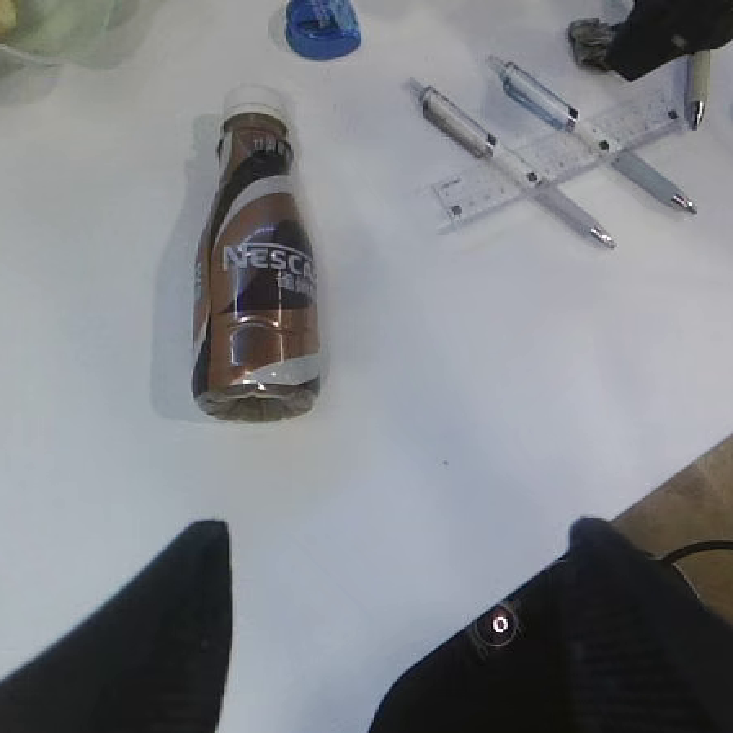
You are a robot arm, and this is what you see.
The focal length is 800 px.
[request] Is it wrong to say that the ruler @ (472, 195) sits left of the blue pencil sharpener @ (324, 31) from the camera's point of view?
[reply] Yes.
[request] If someone behind the camera can't find the ruler @ (472, 195), should I say check to the right or left of the coffee bottle @ (258, 363)?
[reply] Right.
[request] Taking leftward in the camera view as positive, is the sideways position of the coffee bottle @ (258, 363) minus that of the gripper negative or positive?
[reply] Positive.
